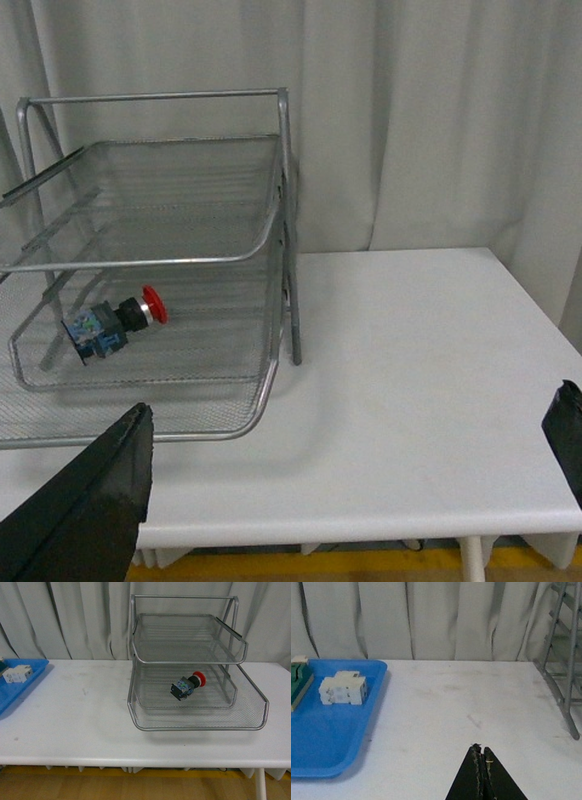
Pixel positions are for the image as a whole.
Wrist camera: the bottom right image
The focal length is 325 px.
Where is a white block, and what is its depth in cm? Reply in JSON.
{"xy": [343, 690], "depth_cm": 57.2}
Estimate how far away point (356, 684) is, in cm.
57.8
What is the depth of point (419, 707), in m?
0.589
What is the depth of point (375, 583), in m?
0.628
